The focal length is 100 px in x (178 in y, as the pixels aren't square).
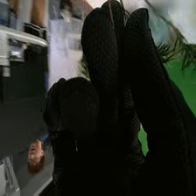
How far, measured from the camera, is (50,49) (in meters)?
3.227

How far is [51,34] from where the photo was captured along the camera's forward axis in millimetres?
3144

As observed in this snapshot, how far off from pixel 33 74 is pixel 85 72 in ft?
7.103

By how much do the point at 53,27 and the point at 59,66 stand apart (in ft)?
2.248

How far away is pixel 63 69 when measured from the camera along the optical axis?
3.084 m

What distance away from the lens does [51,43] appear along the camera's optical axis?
125.28 inches

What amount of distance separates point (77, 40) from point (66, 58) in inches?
19.21

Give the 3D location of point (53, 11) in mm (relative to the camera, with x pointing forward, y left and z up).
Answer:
(2806, 1291, 1389)

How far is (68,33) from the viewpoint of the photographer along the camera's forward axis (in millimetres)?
2860

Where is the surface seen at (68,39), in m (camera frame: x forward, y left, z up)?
(2.884, 0.886, 0.945)

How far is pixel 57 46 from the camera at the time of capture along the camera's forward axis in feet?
10.134

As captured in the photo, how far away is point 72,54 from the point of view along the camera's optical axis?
2908 millimetres

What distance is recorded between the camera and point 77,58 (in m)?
2.888

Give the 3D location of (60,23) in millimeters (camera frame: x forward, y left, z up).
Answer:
(2949, 1171, 1250)

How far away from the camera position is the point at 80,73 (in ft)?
9.754
